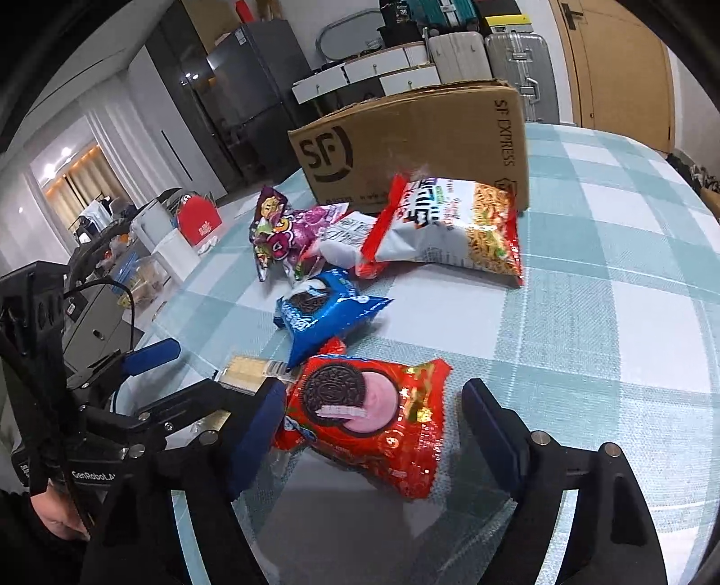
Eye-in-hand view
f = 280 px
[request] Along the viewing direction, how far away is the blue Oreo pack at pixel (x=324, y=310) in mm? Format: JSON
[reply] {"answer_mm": 154}
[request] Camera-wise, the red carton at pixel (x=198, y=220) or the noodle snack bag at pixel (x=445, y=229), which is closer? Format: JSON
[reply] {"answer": "noodle snack bag"}
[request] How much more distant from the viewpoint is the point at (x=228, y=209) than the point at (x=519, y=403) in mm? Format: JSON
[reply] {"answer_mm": 828}
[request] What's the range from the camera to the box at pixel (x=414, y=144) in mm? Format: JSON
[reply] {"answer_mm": 194}
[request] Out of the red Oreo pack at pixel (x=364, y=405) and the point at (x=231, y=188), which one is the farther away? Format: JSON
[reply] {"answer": "point at (x=231, y=188)"}
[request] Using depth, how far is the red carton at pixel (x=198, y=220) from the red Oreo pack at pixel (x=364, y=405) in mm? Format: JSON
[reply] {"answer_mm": 968}
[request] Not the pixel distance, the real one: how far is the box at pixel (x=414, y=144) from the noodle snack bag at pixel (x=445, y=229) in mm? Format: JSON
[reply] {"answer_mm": 96}
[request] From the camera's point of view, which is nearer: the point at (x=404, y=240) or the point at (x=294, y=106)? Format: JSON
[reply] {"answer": "point at (x=404, y=240)"}
